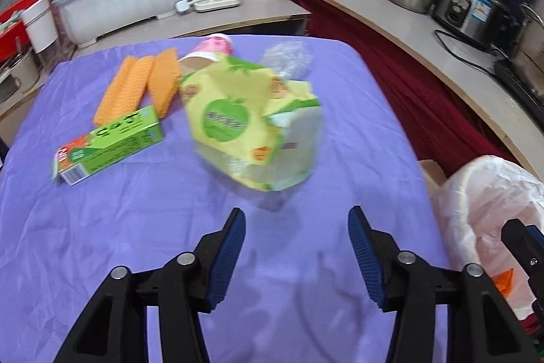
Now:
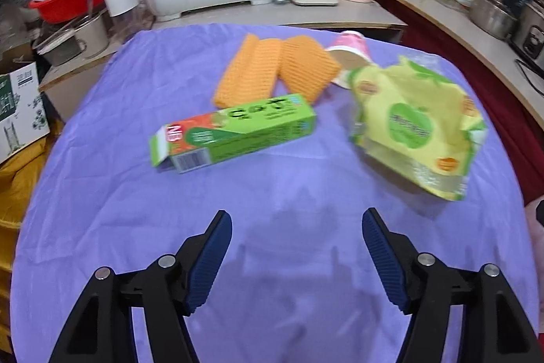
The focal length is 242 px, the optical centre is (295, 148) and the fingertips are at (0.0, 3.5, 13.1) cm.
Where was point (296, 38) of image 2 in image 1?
[165, 52]
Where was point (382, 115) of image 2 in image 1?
[198, 114]
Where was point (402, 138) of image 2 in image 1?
[216, 133]
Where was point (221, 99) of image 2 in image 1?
[98, 120]
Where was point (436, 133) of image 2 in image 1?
[252, 123]
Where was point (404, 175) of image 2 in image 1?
[221, 169]
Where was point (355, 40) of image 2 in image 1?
[212, 43]
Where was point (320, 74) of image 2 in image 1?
[169, 84]
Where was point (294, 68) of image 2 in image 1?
[155, 82]
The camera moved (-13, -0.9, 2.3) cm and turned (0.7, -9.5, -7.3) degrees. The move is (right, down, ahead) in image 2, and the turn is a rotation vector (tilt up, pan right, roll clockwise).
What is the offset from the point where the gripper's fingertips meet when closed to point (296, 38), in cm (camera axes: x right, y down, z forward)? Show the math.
Match in image 1: (165, 52)
Lens distortion: too large to triangulate
Estimated depth ~ 32.0 cm
Right of the camera ~ 0.1 cm
Down from the camera ~ -15.7 cm
Offset = (right, down, depth) - fingertips = (0.1, -15.7, 32.0) - (0.0, 3.5, 13.1) = (0.1, -19.2, 18.9) cm
Would the fingertips close on that exact spot? no
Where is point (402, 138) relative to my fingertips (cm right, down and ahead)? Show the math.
Match in image 1: (216, 133)
Lens distortion: too large to triangulate
Estimated depth ~ 20.0 cm
Right of the camera ~ 9.5 cm
Down from the camera ~ -0.9 cm
Offset = (right, down, depth) - fingertips = (9.5, -0.9, 20.0) - (0.0, 3.5, 13.1) = (9.5, -4.4, 6.9) cm
Would the fingertips close on that exact spot? no
